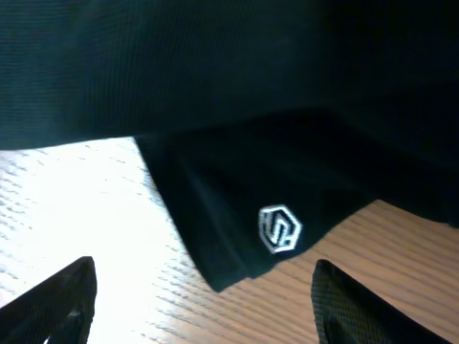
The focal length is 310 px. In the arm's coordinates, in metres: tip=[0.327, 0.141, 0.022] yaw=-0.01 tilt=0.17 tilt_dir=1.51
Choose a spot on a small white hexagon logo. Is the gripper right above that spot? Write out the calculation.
Small white hexagon logo: at (279, 228)
Where the gripper would land: (204, 252)
Gap right in the picture ~ 0.027 m
Gap up in the picture ~ 0.011 m
Picture right, in the arm's axes = (cos(yaw), sin(yaw)) = (cos(-0.01), sin(-0.01)) = (1.000, -0.010)
Picture up, in the arm's axes = (-sin(yaw), cos(yaw)) = (0.010, 1.000)
Move = gap right * picture right + gap up * picture up = 0.027 * (1.000, -0.010) + 0.011 * (0.010, 1.000) = (0.027, 0.011) m
New position = tip + move = (0.327, 0.141) + (0.027, 0.011) = (0.354, 0.152) m
Distance to move = sqrt(0.027**2 + 0.011**2) = 0.029 m
Lined up (within 0.02 m)? 0.029 >= 0.02, so no
